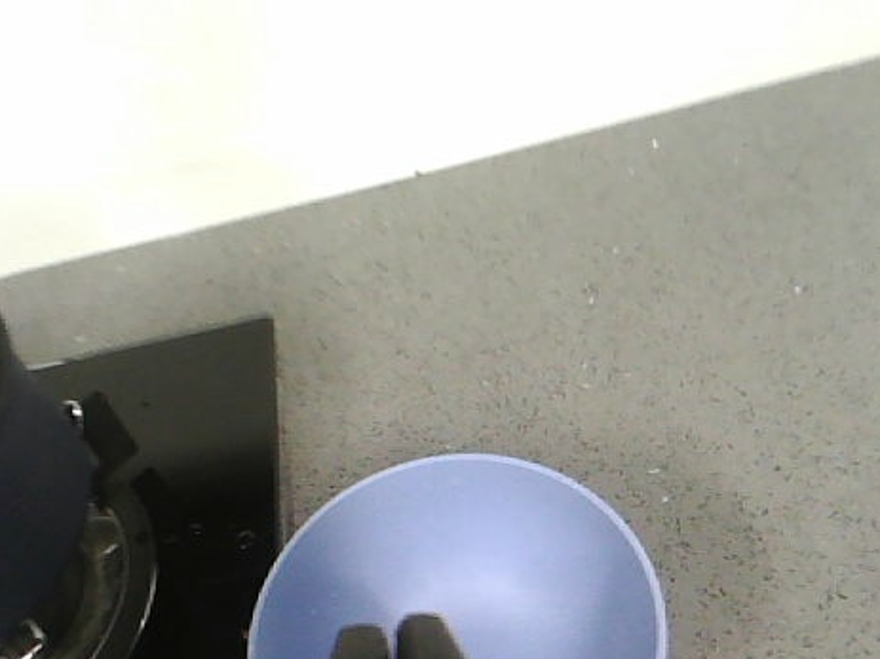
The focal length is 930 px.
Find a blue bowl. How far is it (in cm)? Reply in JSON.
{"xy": [498, 546], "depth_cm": 39.0}
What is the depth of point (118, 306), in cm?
59.7
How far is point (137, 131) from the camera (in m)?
0.569
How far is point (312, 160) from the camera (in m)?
0.607
